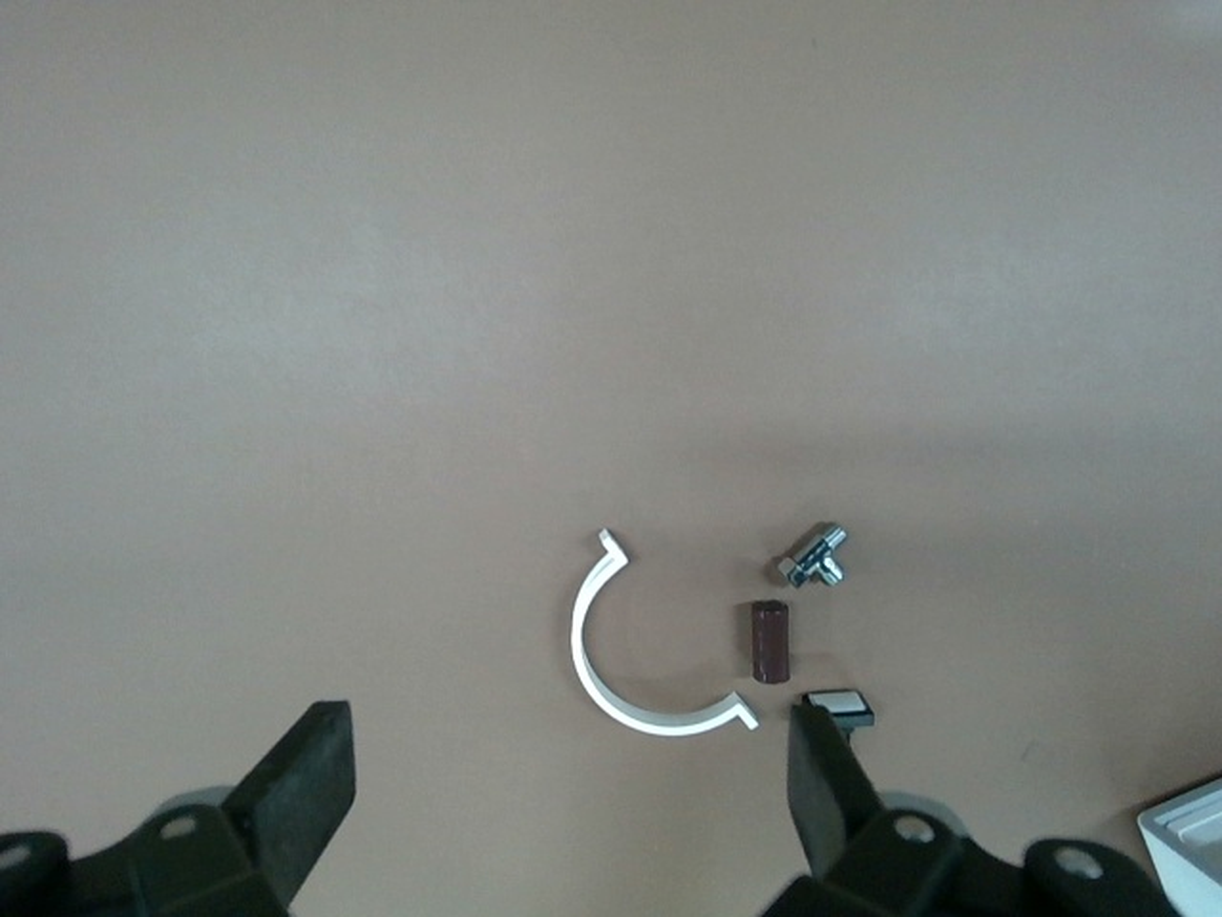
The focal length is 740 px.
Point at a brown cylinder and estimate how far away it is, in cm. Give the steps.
Position in the image: (770, 616)
Edges: (769, 600), (771, 682)
Span in pixels = sqrt((771 - 769)**2 + (682 - 600)**2) = 82 px
Real span ~ 6.5 cm
Depth = focal length * real span / span in pixels = 740 * 6.5 / 82 = 58.7 cm
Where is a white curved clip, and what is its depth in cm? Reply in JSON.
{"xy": [646, 721], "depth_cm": 59.8}
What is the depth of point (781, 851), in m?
0.633
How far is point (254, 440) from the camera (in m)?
0.572
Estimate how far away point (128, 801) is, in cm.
60.5
